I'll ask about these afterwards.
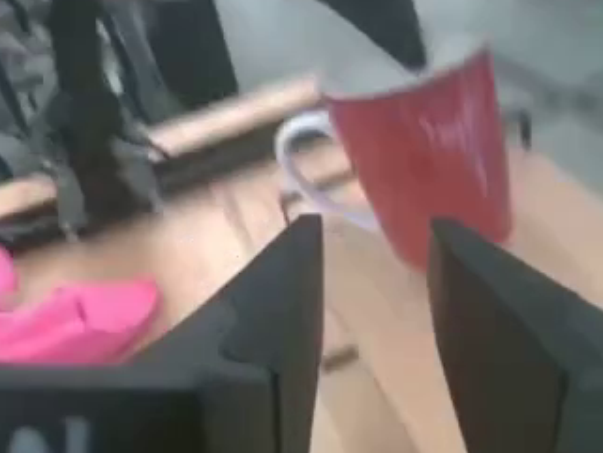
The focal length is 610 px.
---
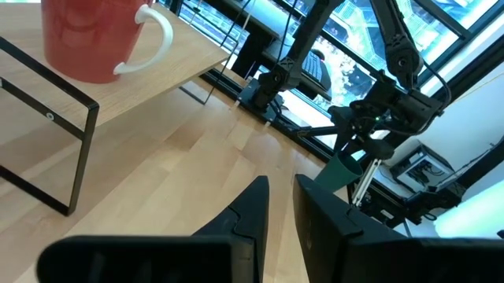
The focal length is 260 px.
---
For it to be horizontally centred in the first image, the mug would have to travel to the left.
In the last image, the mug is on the left.
